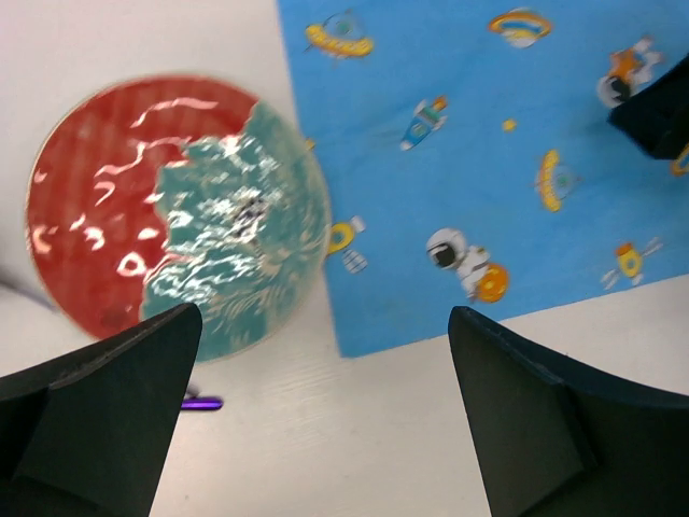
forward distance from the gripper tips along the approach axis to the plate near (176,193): 16.3 cm
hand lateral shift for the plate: left by 12.1 cm
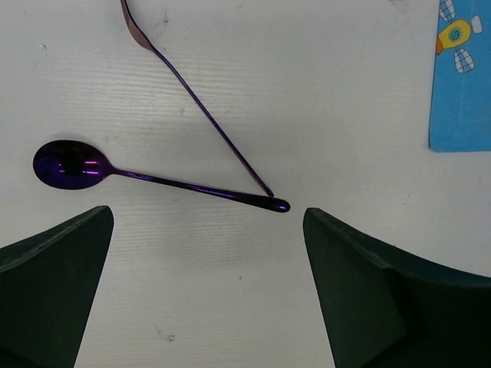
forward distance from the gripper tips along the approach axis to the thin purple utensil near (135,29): 16.6 cm
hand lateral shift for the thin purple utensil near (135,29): left by 6.1 cm
